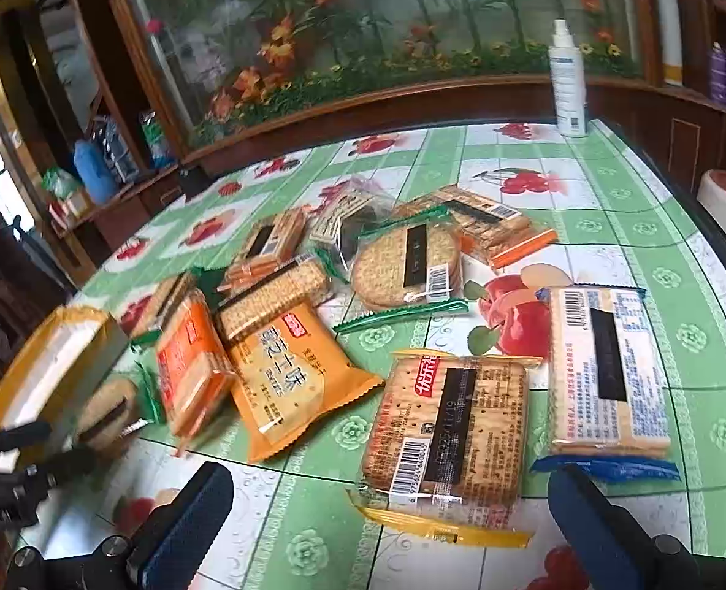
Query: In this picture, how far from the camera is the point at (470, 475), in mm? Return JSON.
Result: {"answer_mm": 131}
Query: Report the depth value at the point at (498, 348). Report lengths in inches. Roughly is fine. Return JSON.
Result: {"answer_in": 8}
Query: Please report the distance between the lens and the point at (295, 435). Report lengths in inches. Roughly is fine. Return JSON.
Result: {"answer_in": 7}
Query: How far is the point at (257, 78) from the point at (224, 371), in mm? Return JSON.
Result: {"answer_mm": 1344}
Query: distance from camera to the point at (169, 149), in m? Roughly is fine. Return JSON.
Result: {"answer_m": 1.42}
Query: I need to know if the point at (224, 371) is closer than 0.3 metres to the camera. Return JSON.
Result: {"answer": true}
